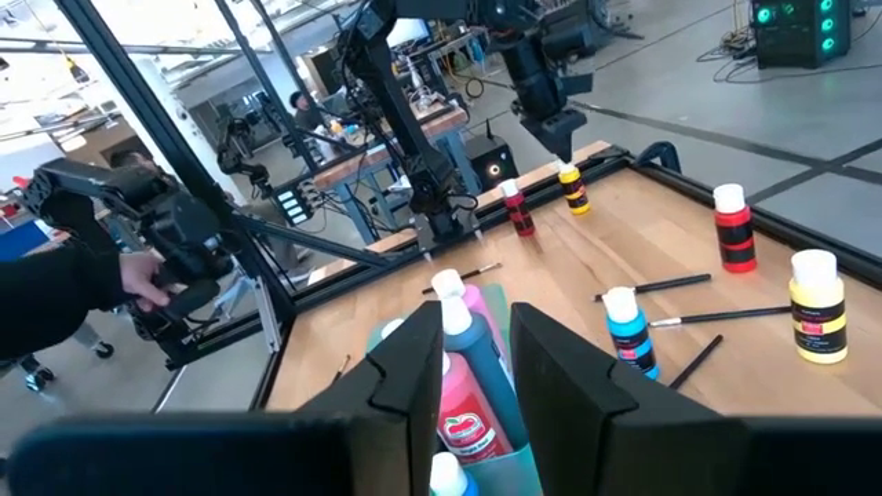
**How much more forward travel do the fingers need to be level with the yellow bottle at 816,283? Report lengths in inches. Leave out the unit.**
8.6

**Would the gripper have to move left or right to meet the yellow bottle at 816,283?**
right

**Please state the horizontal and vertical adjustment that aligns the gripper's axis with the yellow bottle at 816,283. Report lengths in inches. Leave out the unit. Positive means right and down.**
[11.2, 3.7]

